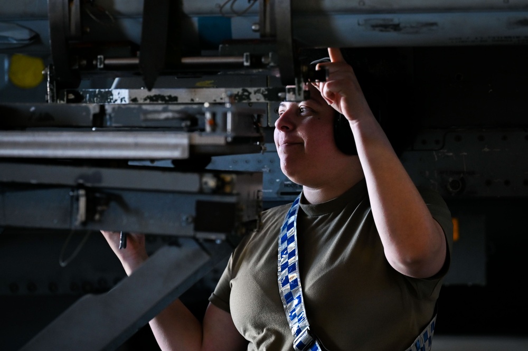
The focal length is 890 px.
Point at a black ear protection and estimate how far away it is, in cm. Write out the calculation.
Position in the image: (341, 126)
Edges: (319, 58), (351, 154)
Apparent span = √((351 - 319)² + (154 - 58)²) = 101 px
Actual span ≈ 13.7 cm
Distance = focal length × actual span / apparent span = 890 × 13.7 / 101 = 120.7 cm
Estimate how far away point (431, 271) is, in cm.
110.5
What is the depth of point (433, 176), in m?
1.809
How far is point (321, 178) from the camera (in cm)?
123.8
